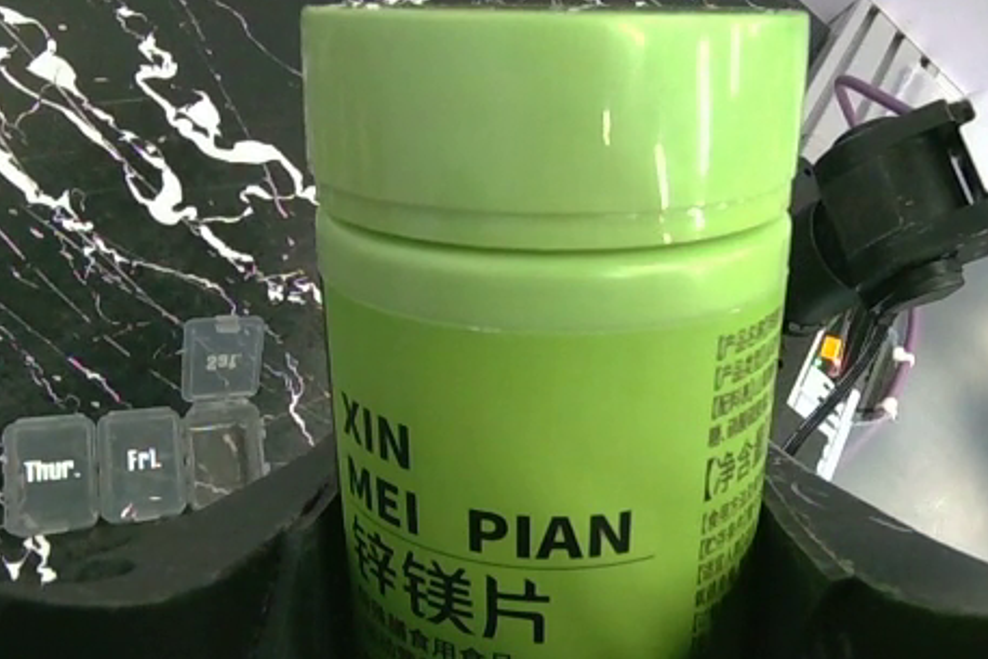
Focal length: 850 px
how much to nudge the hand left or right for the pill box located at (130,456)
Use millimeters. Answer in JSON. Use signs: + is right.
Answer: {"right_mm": -153}
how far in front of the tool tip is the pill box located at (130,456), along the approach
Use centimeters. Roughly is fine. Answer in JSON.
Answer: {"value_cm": 7}
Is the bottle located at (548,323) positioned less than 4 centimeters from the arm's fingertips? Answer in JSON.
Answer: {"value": false}
